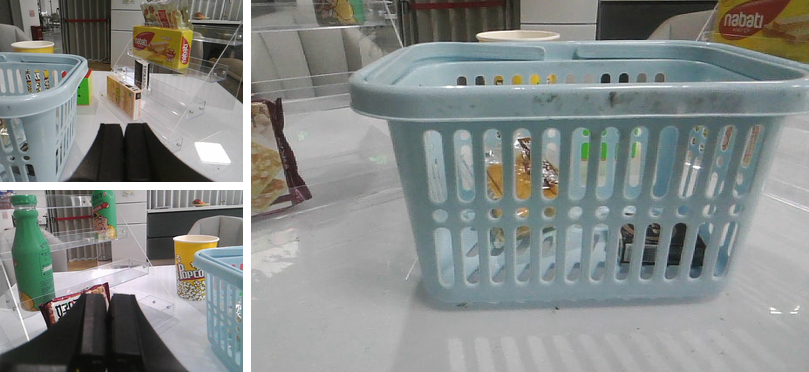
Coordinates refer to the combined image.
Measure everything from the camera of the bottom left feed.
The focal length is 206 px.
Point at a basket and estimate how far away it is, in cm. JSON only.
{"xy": [222, 296], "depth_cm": 33.9}
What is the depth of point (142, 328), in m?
0.081
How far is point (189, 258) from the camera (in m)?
0.567
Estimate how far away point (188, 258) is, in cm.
56.8
